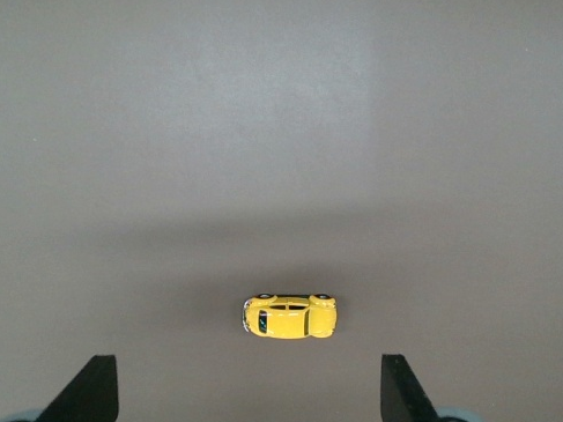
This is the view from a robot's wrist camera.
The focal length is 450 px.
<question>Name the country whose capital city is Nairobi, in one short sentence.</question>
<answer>Nairobi is the capital of Kenya.</answer>
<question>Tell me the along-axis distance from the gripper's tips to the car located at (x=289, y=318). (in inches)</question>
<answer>12.8 in</answer>
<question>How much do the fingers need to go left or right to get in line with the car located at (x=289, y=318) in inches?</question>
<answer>Right by 0.9 in</answer>
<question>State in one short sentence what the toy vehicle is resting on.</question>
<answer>The toy vehicle is on a plain grey surface.</answer>
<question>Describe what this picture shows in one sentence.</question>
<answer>A small toy car lies on a plain grey surface, with two dark gripper fingers at the bottom edge of the view.</answer>
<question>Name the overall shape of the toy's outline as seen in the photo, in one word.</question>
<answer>Oblong</answer>
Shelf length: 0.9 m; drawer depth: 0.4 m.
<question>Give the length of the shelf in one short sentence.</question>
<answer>The shelf is 0.9 m long.</answer>
